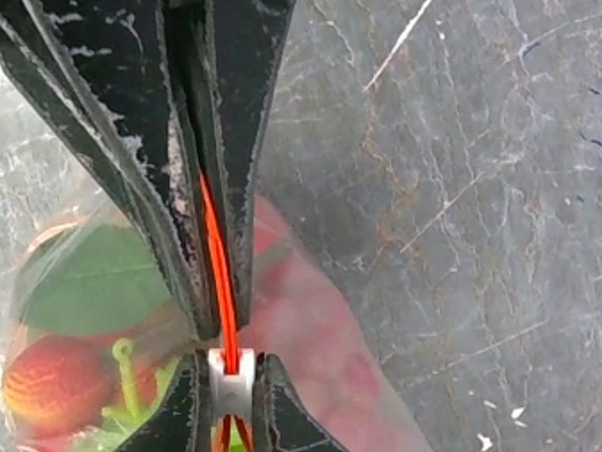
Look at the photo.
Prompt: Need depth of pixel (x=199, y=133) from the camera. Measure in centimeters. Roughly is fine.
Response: 12

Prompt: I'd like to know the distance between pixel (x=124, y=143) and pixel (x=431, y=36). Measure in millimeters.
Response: 303

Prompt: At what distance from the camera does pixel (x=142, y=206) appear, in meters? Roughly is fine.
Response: 0.14

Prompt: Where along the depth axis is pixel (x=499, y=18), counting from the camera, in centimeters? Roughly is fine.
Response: 39

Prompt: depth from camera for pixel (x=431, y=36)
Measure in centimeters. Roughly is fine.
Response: 38

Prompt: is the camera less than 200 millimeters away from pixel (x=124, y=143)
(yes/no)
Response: Yes.

